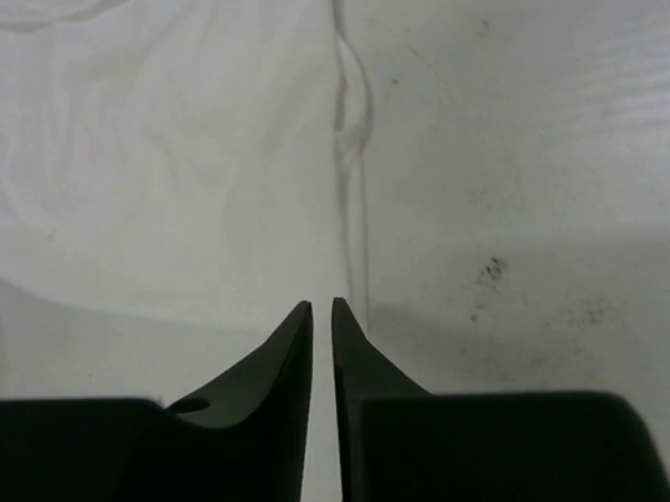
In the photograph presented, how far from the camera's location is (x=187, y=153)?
0.786ft

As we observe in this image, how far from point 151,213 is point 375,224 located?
135 mm

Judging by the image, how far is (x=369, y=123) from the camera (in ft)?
0.60

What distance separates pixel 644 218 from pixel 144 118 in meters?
0.23

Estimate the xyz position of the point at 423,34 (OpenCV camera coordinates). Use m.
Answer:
(0.031, -0.075, 0.168)

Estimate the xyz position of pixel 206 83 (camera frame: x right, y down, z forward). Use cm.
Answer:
(-6.0, -7.9, 22.9)

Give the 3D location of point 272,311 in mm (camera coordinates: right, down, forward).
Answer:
(-28, 27, 217)

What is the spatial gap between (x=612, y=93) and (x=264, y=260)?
0.475ft

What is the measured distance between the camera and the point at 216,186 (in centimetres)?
23.0

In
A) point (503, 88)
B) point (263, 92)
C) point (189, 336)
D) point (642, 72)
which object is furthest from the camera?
point (189, 336)

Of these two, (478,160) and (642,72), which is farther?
(478,160)

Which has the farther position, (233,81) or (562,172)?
(233,81)

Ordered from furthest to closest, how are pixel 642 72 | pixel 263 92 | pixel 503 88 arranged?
pixel 263 92 → pixel 503 88 → pixel 642 72

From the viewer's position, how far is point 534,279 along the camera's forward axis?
0.507 ft

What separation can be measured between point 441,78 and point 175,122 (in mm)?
139

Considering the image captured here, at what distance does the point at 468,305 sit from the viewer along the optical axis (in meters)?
0.17

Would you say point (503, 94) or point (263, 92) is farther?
point (263, 92)

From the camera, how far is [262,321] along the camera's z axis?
221mm

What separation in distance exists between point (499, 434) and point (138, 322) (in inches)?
10.72

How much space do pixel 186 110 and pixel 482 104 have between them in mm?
146

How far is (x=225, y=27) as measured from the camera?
0.22 metres

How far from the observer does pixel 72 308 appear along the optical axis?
1.027 feet

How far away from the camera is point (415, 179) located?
0.17m
